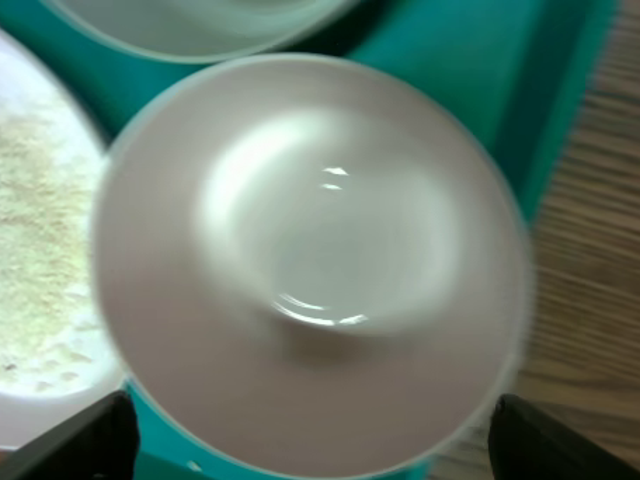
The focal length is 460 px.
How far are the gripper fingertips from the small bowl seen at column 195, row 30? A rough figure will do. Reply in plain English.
The straight-line distance between the gripper tips and the small bowl seen at column 195, row 30 is 11 centimeters.
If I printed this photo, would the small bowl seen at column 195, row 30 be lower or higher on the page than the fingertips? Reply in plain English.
The small bowl seen at column 195, row 30 is higher in the photo.
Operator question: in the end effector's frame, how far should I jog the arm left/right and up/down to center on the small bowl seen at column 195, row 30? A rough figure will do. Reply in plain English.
Aligning the claw with the small bowl seen at column 195, row 30 in gripper coordinates takes 3 centimeters to the left and 7 centimeters up.
